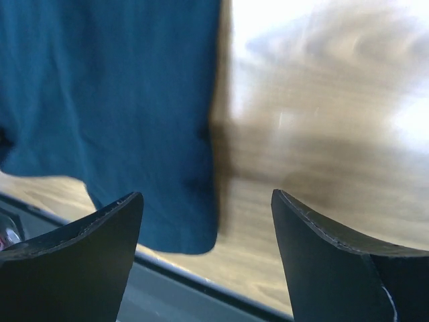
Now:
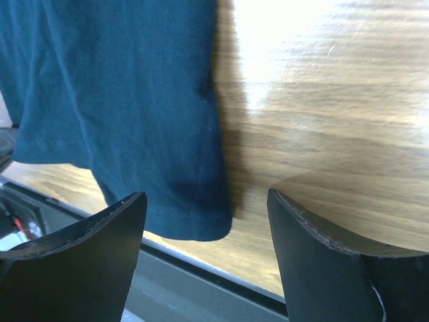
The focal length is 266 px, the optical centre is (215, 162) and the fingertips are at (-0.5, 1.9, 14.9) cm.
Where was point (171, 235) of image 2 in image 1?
[161, 248]
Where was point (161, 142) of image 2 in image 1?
[157, 167]
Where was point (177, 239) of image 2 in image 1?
[167, 252]
